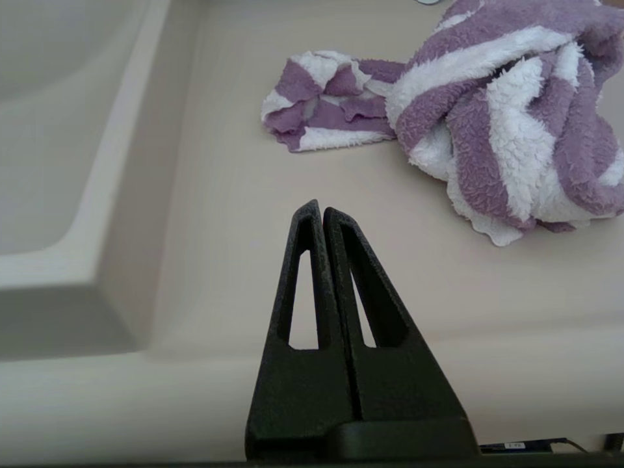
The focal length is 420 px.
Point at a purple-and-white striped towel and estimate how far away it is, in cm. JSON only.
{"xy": [485, 108], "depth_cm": 20.1}
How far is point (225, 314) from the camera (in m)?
0.208
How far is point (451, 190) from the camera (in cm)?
22.6
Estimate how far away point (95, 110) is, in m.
0.355
